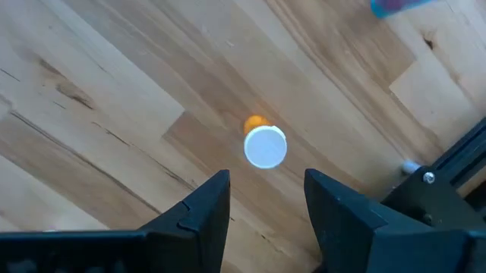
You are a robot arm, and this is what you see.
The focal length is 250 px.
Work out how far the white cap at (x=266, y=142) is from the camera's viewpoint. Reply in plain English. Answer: Along the camera's viewing axis, the white cap at (x=266, y=142) is 5.8 in out.
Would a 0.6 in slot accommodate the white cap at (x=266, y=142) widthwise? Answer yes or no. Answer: No.
